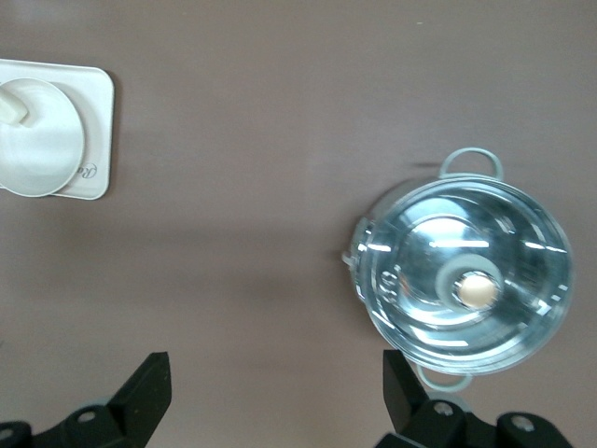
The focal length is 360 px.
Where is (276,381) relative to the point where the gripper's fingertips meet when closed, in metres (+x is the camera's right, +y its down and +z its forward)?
(-0.031, 0.206, 0.451)

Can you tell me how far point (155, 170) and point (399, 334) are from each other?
0.461 meters

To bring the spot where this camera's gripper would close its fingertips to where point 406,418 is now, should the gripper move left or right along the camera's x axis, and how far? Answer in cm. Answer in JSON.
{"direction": "right", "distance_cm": 4.4}

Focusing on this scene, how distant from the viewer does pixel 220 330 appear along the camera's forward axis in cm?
61.9

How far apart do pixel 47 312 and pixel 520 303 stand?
78.3 cm

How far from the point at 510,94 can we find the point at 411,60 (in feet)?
0.499

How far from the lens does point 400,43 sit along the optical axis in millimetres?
535

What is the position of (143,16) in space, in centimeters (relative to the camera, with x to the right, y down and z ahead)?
(-25.6, -34.0, 58.1)

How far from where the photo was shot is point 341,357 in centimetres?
59.6

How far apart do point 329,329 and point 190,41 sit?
0.517 m

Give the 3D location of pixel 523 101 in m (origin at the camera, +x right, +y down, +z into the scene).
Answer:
(0.325, -0.181, 0.521)

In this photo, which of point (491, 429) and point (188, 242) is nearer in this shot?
point (491, 429)

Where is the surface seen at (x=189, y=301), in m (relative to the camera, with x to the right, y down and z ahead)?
(-0.191, 0.132, 0.621)

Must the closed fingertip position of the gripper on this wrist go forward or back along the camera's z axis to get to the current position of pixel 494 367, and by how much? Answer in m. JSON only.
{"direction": "forward", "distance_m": 0.277}

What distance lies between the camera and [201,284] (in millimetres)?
615

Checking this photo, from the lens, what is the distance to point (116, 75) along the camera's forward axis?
59.7cm

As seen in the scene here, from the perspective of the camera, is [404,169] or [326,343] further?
[326,343]

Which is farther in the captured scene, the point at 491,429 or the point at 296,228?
the point at 296,228

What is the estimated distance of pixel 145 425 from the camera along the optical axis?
12.4cm

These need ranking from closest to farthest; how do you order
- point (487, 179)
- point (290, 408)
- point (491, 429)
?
point (491, 429) < point (487, 179) < point (290, 408)

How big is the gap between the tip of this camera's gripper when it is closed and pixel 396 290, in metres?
0.319

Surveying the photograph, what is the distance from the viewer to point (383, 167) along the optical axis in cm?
55.6

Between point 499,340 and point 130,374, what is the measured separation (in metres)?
0.608

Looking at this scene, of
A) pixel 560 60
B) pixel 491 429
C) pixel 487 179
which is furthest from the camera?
pixel 560 60

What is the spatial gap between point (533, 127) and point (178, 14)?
0.572 metres

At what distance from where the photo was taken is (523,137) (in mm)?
526

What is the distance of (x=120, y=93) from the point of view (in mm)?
599
